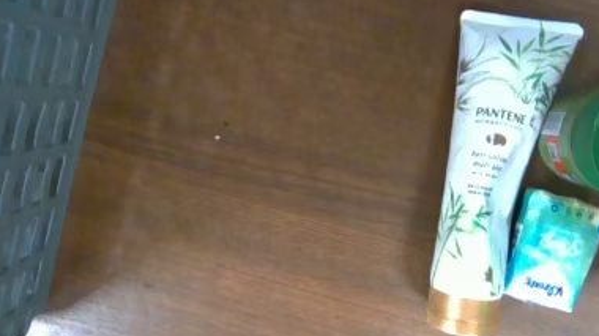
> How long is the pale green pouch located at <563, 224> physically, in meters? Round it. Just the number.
0.07
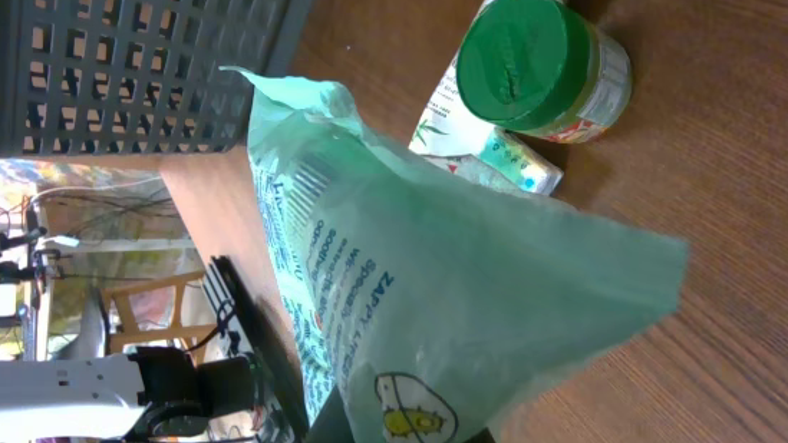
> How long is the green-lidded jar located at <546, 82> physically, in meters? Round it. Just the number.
0.10
